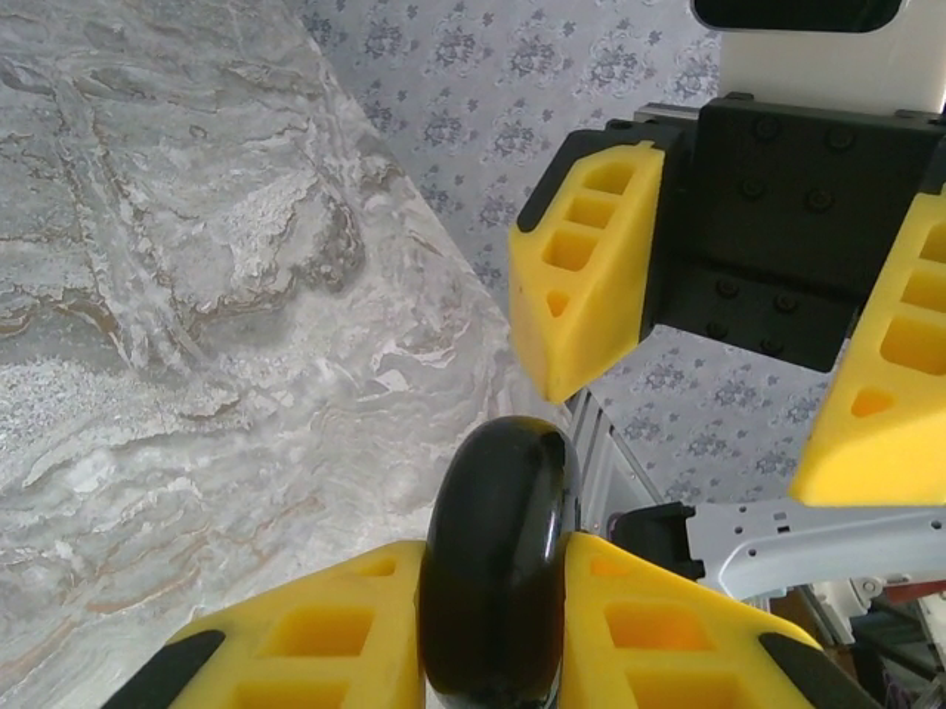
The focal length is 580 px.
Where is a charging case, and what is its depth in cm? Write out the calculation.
Pixel: (497, 562)
Edge pixels: (424, 552), (562, 570)
Apparent size = sqrt((562 - 424)^2 + (570 - 552)^2) = 139 px
Physical size ≈ 2.0 cm
Distance from the camera = focal length * physical size / apparent size = 580 * 2.0 / 139 = 8.3 cm
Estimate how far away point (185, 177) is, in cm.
39.2
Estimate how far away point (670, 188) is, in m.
0.13
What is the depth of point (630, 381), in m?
0.73
